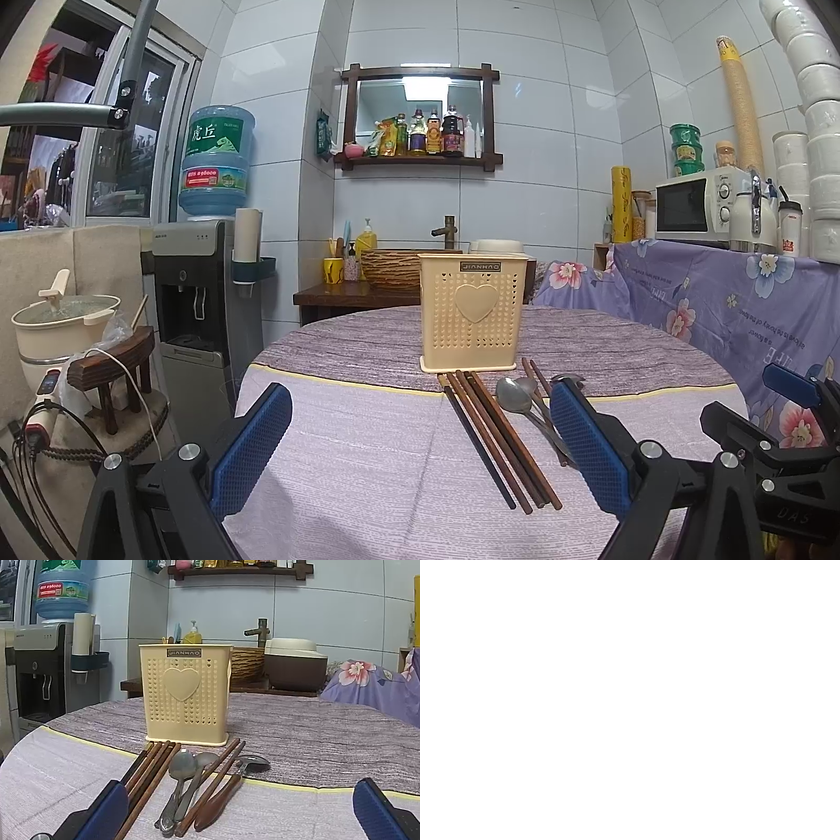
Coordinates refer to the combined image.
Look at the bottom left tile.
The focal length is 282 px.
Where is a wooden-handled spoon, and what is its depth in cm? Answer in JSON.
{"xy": [235, 786], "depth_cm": 30.9}
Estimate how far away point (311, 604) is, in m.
1.365
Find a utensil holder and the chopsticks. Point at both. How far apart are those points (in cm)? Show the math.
Utensil holder: at (187, 694), depth ≈ 41.5 cm
Chopsticks: at (148, 780), depth ≈ 30.4 cm
Difference across the image ≈ 10.6 cm
Depth difference = 41.5 - 30.4 = 11.1 cm
Distance = sqrt(difference across the image^2 + depth difference^2) = sqrt(10.6^2 + 11.1^2) = 15.3 cm
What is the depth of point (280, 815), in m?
0.250
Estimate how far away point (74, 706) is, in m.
1.036
